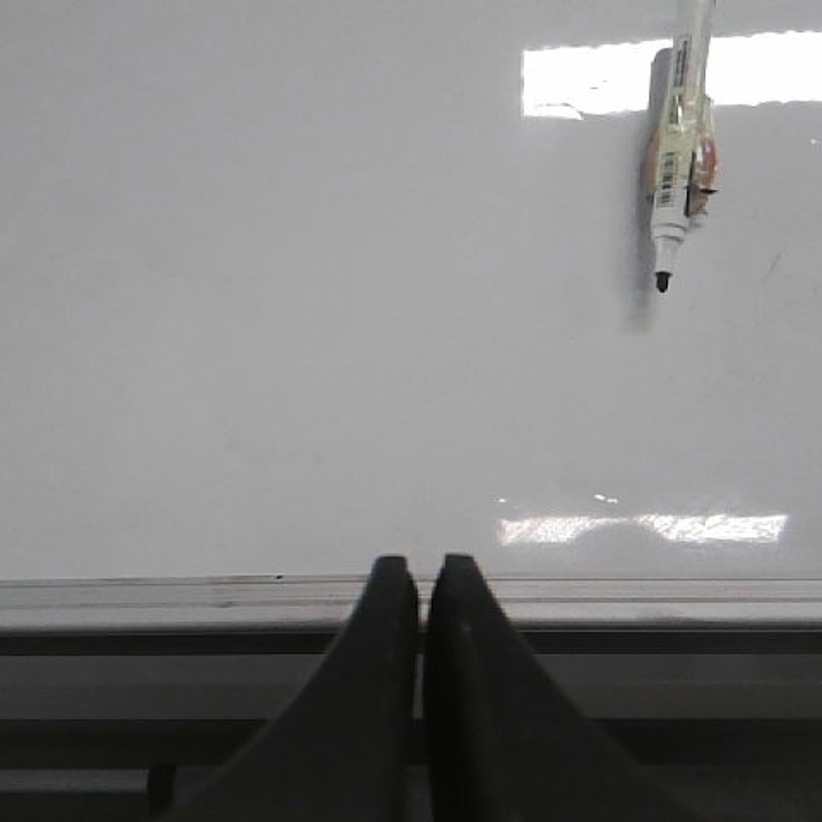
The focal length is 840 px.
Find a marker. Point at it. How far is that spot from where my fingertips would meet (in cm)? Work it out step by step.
Where the fingertips would meet: pixel (421, 616), depth ≈ 11.6 cm
Marker: pixel (680, 172), depth ≈ 33.9 cm
Forward = object depth - fingertip depth = 33.9 - 11.6 = 22.3 cm
Right of the fingertips ≈ 10.3 cm
Down from the fingertips ≈ -11.5 cm
Straight-line distance = √(forward² + right² + down²) = √(22.3² + 10.3² + (-11.5)²) = 27.1 cm
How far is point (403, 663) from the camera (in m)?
0.086
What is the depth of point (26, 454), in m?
0.339
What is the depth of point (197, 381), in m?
0.346
